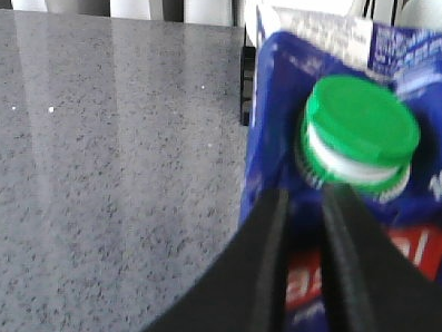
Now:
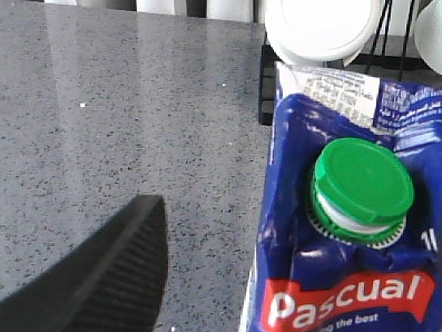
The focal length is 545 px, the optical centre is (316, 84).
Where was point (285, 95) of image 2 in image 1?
[268, 34]
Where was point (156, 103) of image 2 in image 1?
[130, 106]
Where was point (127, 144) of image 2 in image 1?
[99, 148]
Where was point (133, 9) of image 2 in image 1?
[106, 15]
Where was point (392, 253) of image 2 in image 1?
[397, 203]
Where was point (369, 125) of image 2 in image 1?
[363, 68]
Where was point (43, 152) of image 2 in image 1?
[7, 157]
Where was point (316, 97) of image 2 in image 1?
[304, 37]
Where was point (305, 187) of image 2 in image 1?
[295, 133]
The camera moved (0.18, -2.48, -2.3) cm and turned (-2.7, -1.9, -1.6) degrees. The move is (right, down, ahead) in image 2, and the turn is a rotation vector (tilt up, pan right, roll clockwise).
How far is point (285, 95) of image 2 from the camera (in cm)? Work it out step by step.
Same point in image 1: (268, 34)
Lens distortion: small
With the camera's turn undone = (268, 34) rotated by (2.7, 1.9, 1.6) degrees = (288, 7)
Parallax in y = 7 - 95 = -88 px
Pixels from centre = 7 - 84 = -77 px
Depth = (focal length * move down - pixels from centre * move ahead) / parallax = (545 * (-2.48) - (-77) * (-2.3)) / (-88) = (-1351.6 - 177.1) / (-88) = -1528.7 / (-88) = 17.4 cm
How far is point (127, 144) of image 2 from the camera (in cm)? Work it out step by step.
Same point in image 1: (99, 148)
Lens distortion: small
With the camera's turn undone = (99, 148) rotated by (2.7, 1.9, 1.6) degrees = (119, 116)
Parallax in y = 116 - 144 = -28 px
Pixels from centre = 116 - 84 = 32 px
Depth = (focal length * move down - pixels from centre * move ahead) / parallax = (545 * (-2.48) - 32 * (-2.3)) / (-28) = (-1351.6 - (-73.6)) / (-28) = -1278 / (-28) = 45.6 cm
